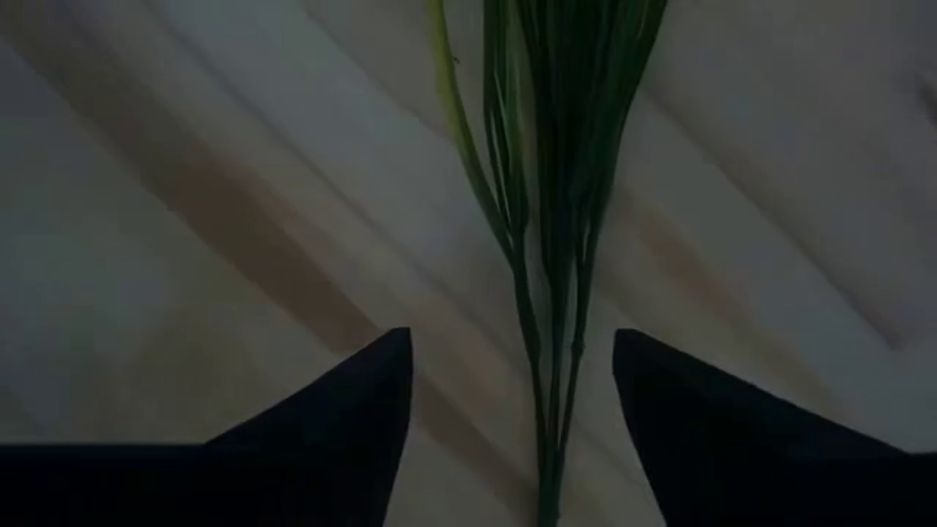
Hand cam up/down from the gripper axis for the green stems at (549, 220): up
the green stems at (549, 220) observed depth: 0.154 m
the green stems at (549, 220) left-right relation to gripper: right
